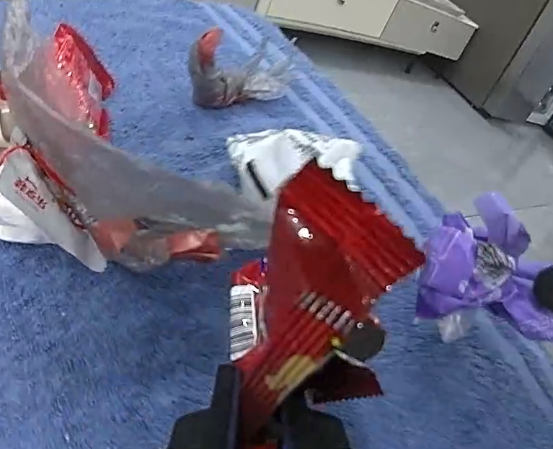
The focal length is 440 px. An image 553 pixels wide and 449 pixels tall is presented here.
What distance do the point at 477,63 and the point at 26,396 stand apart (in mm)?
2282

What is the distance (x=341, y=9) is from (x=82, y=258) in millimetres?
1619

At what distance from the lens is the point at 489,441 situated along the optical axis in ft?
0.623

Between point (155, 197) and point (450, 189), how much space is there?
52.74 inches

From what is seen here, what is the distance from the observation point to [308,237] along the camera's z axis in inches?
3.04

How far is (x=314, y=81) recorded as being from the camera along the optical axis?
38.6 centimetres

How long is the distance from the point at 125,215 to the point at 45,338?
0.059m

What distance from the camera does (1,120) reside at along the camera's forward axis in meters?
0.173

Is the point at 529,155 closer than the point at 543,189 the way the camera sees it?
No

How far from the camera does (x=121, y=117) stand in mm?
261

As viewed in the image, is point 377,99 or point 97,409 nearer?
point 97,409

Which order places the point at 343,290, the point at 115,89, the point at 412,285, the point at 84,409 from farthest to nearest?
1. the point at 115,89
2. the point at 412,285
3. the point at 84,409
4. the point at 343,290

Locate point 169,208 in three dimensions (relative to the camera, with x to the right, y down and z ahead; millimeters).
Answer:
(-39, -6, 160)

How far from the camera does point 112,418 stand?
0.468 ft

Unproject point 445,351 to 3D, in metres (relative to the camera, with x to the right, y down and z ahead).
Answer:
(0.093, 0.067, 0.222)

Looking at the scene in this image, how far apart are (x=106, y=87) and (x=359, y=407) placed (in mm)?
241

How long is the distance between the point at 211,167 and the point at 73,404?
155 millimetres

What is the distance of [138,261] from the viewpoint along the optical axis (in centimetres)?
17.9

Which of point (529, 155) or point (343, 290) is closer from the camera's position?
point (343, 290)

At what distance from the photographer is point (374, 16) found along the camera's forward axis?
1.618m

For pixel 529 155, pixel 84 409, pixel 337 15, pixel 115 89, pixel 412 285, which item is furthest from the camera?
pixel 529 155

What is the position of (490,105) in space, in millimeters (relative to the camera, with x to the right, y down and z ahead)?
(1058, -605, 1967)

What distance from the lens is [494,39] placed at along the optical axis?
72.32 inches
